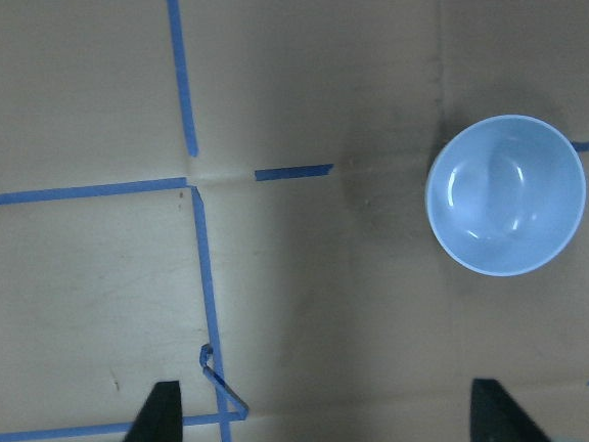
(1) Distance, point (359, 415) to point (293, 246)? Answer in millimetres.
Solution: Around 189 mm
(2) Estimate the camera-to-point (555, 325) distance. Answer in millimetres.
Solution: Around 476 mm
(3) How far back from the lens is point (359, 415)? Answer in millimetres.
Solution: Around 486 mm
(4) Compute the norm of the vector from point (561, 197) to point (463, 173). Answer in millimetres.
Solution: Around 86 mm
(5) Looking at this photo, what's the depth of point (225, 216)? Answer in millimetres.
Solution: Around 447 mm
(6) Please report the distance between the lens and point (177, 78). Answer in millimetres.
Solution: Around 424 mm
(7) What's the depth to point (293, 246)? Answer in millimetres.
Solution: Around 454 mm
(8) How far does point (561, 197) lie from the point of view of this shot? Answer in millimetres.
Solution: Around 421 mm
